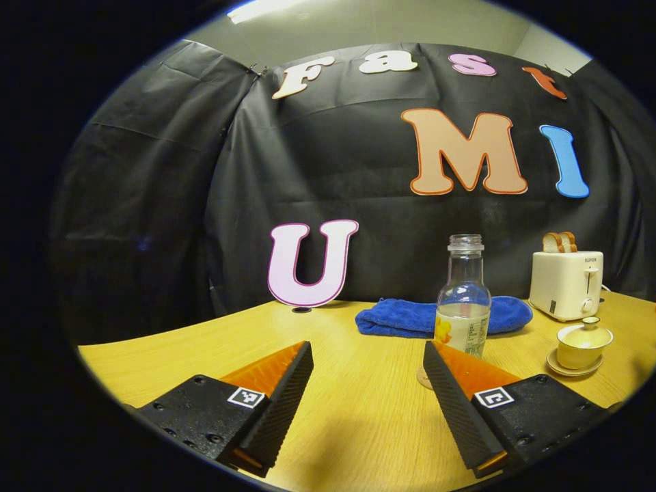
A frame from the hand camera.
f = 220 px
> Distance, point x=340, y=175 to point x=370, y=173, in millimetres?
96 millimetres
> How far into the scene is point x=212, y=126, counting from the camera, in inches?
27.4 inches
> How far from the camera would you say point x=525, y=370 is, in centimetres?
14.7 centimetres
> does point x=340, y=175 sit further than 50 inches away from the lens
no
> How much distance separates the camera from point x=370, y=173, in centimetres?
60.2 centimetres
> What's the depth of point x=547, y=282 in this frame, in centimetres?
30.5 centimetres
